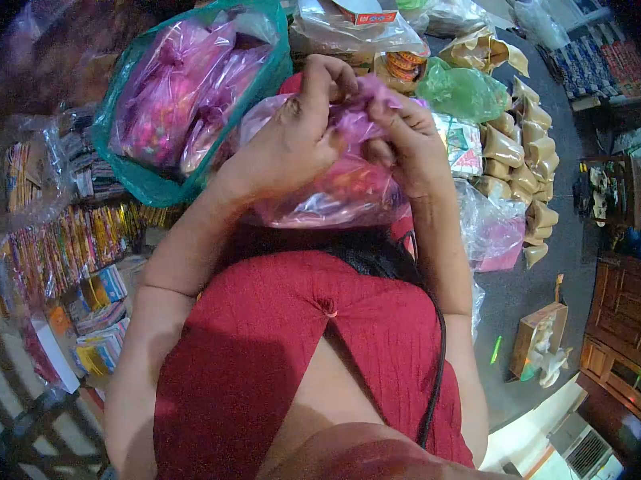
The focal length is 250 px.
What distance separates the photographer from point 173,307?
0.206m

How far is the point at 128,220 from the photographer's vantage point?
0.523 metres

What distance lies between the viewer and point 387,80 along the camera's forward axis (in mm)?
659

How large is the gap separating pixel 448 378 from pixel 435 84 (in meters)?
0.823

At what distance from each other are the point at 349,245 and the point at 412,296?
0.430ft

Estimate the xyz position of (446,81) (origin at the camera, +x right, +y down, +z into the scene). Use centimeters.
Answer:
(41.4, -52.3, 61.0)

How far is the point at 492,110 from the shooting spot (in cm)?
62.6

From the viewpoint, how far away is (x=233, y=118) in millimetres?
252

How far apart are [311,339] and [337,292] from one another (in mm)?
53

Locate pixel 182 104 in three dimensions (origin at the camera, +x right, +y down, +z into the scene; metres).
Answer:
(-0.168, -0.168, 0.235)

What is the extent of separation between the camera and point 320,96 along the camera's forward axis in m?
0.151

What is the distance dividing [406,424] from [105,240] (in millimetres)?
645

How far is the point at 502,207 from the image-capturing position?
700 mm

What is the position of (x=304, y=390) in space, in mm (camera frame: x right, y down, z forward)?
(-10, 99, 140)

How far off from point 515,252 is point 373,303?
3.166 feet

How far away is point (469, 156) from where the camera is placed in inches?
27.24

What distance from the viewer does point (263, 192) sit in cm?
18.2

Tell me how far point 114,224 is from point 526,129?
4.525ft
